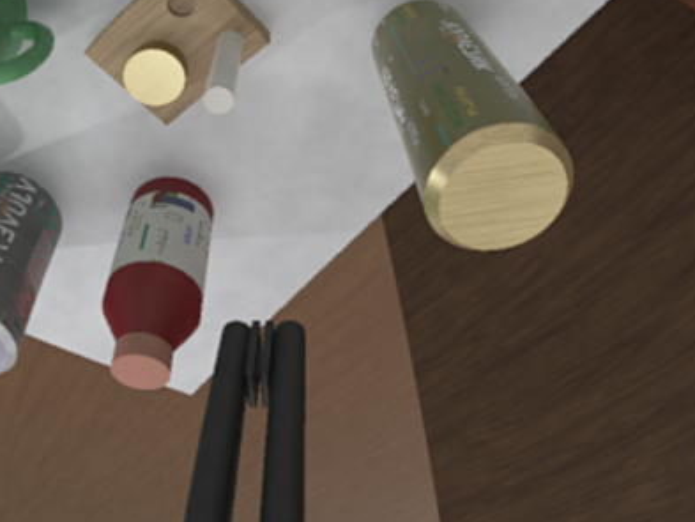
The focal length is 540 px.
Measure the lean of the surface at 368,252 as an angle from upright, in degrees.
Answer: 90
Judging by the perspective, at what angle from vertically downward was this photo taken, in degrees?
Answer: 45
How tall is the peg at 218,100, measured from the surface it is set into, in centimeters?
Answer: 6.3
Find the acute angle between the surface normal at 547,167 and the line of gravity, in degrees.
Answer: 0
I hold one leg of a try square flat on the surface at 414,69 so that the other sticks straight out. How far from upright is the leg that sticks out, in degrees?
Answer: 90
